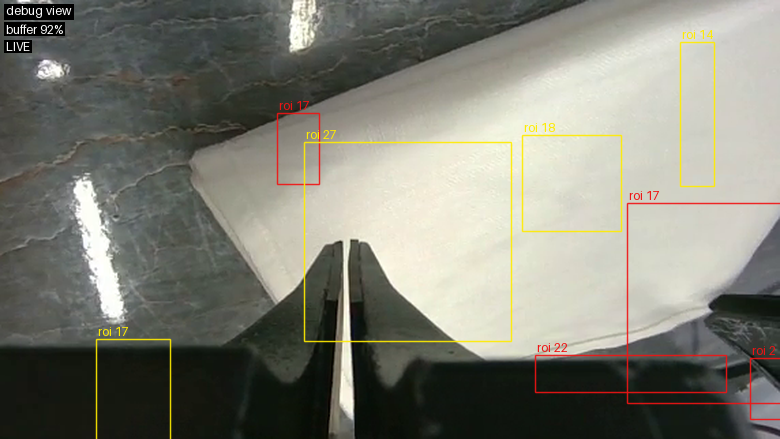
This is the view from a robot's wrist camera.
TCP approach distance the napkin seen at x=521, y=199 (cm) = 4.8
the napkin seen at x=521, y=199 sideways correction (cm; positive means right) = 6.8
